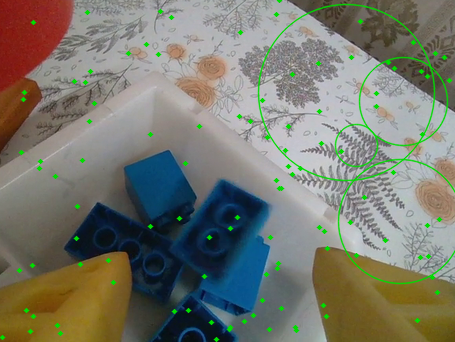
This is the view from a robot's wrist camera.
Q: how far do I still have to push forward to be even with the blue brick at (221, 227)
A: 4.7 centimetres ahead.
